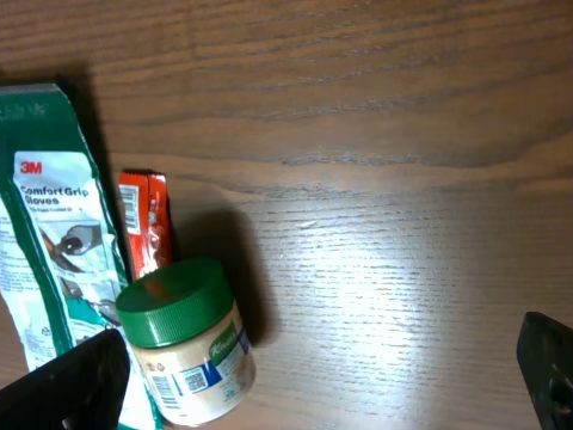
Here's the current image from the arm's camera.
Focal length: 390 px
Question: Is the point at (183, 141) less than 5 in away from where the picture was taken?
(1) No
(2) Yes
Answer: (1)

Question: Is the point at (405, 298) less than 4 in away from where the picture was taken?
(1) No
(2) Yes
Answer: (1)

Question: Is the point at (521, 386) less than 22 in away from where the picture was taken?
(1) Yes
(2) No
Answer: (1)

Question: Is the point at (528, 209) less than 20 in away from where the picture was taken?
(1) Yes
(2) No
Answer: (1)

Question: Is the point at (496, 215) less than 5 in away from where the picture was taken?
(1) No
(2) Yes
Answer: (1)

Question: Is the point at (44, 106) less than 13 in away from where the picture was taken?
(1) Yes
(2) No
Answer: (1)

